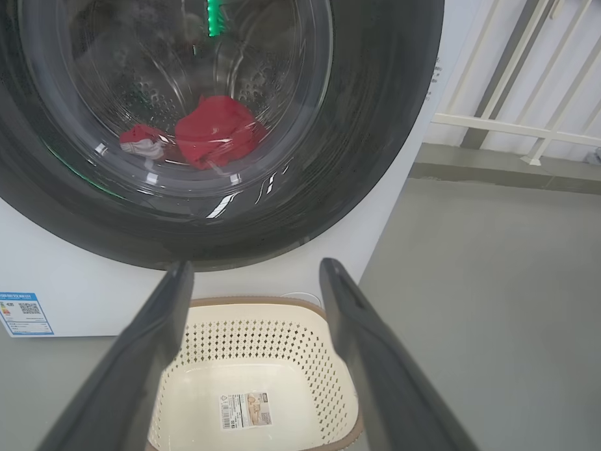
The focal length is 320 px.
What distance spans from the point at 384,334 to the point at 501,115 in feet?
6.029

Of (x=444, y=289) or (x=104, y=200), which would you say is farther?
(x=444, y=289)

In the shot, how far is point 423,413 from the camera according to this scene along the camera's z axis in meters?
0.059

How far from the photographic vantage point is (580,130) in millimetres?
1688

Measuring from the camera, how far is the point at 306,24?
352 millimetres

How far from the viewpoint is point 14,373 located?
1.467 feet

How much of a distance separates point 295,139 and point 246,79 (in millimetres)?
107

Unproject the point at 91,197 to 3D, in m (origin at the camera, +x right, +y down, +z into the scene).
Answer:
(-0.240, -0.033, 0.338)

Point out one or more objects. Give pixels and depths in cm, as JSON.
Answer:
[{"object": "white barred railing", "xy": [554, 129], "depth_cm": 161.3}]

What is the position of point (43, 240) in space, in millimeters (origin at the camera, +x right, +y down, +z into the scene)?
(-347, 20, 381)

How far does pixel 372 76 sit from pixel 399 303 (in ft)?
1.976

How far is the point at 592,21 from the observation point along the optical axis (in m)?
1.363

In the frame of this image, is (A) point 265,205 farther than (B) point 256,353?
No

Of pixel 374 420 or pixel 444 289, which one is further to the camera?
pixel 444 289

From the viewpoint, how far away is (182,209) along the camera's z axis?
382 millimetres

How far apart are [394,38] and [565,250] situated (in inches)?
49.19

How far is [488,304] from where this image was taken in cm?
87.4

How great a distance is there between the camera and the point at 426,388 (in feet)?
0.210
